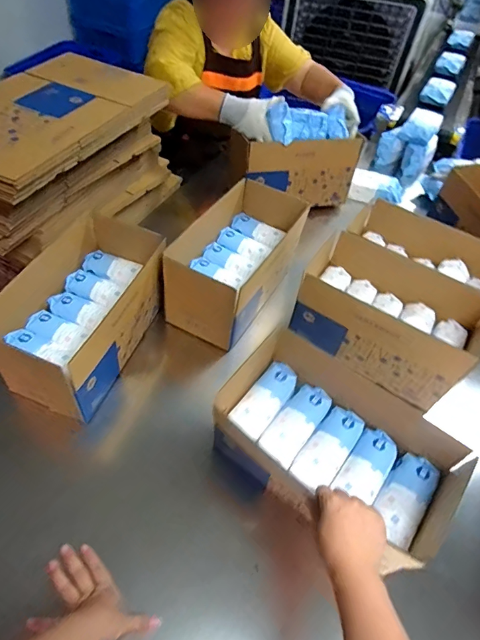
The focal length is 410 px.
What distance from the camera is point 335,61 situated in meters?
2.041

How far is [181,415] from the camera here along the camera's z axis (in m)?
0.845

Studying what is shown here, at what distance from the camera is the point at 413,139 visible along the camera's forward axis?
1.351 meters

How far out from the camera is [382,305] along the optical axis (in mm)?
870

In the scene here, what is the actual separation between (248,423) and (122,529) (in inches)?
13.65

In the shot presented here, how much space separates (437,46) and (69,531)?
2592 mm

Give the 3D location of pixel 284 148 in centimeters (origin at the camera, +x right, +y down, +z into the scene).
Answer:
(11.8, -45.2, 108.8)

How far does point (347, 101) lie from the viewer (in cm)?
110.4

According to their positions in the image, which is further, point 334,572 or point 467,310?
point 467,310

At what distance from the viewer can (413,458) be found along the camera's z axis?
0.656 m

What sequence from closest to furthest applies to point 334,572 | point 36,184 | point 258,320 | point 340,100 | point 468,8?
point 334,572, point 36,184, point 258,320, point 340,100, point 468,8

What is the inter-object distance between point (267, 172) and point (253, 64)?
397 mm

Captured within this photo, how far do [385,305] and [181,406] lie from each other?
0.474m

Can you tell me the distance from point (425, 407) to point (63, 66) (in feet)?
3.378

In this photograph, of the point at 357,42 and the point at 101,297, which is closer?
the point at 101,297

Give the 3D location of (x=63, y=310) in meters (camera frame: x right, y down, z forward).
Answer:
(-0.337, -0.018, 0.779)

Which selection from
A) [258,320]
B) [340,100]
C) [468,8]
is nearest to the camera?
[258,320]

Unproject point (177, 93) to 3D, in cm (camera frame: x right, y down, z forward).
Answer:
(-15.4, -55.9, 100.9)

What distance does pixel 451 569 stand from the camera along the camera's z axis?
672 mm

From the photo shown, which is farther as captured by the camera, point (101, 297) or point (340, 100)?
point (340, 100)

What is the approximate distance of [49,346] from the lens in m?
0.709

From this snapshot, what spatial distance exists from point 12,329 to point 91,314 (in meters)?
0.137

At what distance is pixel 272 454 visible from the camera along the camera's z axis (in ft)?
2.173
